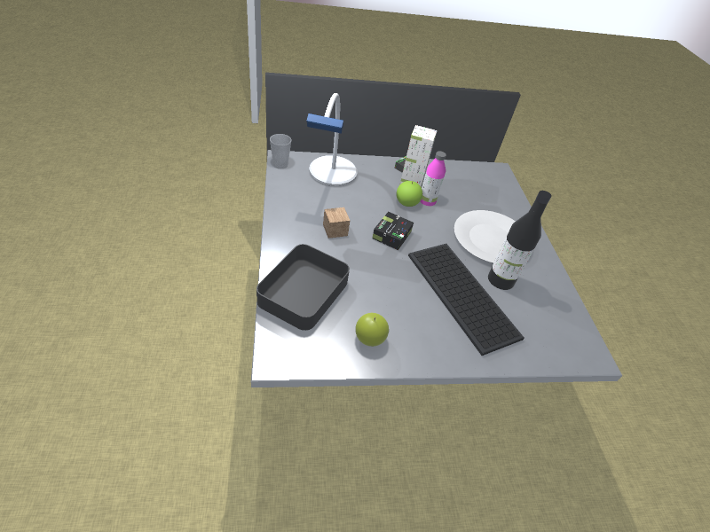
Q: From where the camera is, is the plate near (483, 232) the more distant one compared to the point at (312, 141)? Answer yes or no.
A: no
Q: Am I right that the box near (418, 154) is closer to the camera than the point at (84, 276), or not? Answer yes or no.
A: yes
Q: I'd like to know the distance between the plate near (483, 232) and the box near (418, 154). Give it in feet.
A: 1.0ft
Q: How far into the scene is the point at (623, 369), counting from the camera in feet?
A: 7.1ft
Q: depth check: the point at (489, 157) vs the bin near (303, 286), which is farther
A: the point at (489, 157)
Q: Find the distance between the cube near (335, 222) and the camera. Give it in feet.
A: 4.3ft
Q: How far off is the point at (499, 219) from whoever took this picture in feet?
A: 4.9ft
